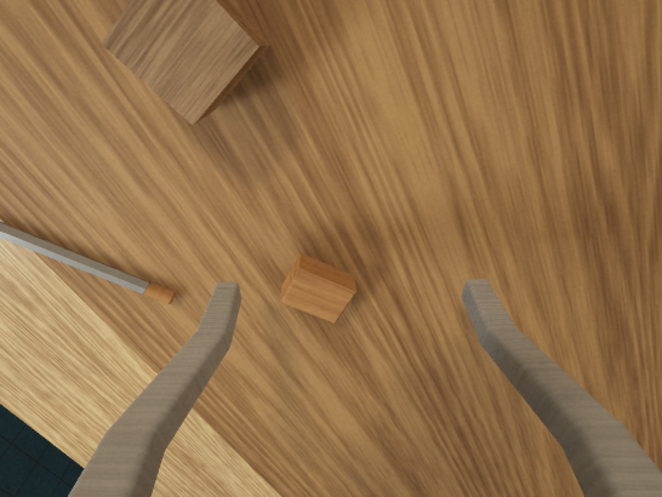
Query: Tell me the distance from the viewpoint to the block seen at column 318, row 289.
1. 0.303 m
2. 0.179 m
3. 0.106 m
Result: 2
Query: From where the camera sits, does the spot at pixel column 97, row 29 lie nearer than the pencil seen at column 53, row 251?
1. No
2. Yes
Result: 2
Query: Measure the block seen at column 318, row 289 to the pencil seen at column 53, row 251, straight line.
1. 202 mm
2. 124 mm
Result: 2
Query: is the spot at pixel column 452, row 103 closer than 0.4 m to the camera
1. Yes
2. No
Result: 1
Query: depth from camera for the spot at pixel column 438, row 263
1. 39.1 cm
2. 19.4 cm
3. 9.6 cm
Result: 2
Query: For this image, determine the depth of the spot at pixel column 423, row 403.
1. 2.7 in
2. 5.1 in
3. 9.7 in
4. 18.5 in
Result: 3
